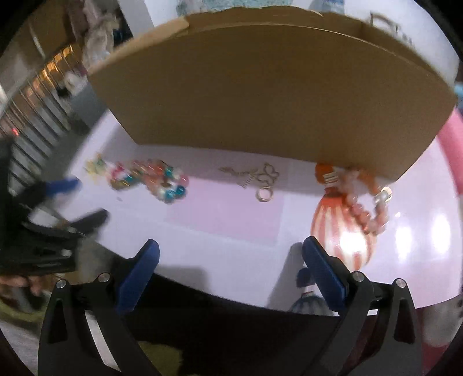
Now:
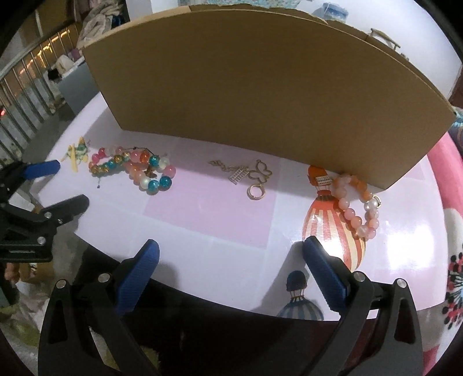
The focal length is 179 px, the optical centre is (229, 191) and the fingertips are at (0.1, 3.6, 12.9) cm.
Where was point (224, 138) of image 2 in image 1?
[232, 144]
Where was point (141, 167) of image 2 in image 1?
[157, 179]
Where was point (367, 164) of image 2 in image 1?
[375, 157]
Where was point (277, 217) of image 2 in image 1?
[286, 217]
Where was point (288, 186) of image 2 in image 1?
[296, 186]
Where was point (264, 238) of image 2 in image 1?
[274, 237]
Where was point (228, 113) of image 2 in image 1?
[231, 121]
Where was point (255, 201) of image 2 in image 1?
[264, 203]
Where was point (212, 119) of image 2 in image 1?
[218, 128]
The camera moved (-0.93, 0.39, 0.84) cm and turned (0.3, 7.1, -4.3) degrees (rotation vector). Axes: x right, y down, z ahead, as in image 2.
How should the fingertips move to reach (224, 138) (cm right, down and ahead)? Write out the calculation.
Same point in image 1: (232, 144)
Lens distortion: small
Without the rotation = (232, 144) rotated by (-0.3, -7.1, 4.3) degrees = (213, 144)
Parallax in x = 213 − 224 = -11 px
Pixels from centre = 213 − 229 = -16 px
Depth = (focal length × move right − pixels from centre × move ahead) ÷ parallax = (179 × (-0.93) − (-16) × 0.84) ÷ (-11) = (-166.47 − (-13.44)) ÷ (-11) = -153.03 ÷ (-11) = 13.9 cm
Right of the camera = (x − centre x) × depth ÷ focal length = (224 − 229) × 13.9 ÷ 179 = -0.4 cm
Down from the camera = (y − centre y) × depth ÷ focal length = (138 − 191) × 13.9 ÷ 179 = -4.1 cm
From the fingertips = (right, down, depth) − fingertips = (-0.4, -4.1, 13.9) − (0.1, 3.6, 12.9) = (-0.5, -7.7, 1.0) cm
Between the fingers? no
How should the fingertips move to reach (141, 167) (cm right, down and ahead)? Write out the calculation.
Same point in image 1: (157, 179)
Lens distortion: too large to triangulate
Depth by eye ≈ 13.7 cm
Right of the camera ≈ -7.5 cm
Down from the camera ≈ -2.0 cm
From the fingertips = (right, down, depth) − fingertips = (-7.5, -2.0, 13.7) − (0.1, 3.6, 12.9) = (-7.6, -5.6, 0.8) cm
Between the fingers? no
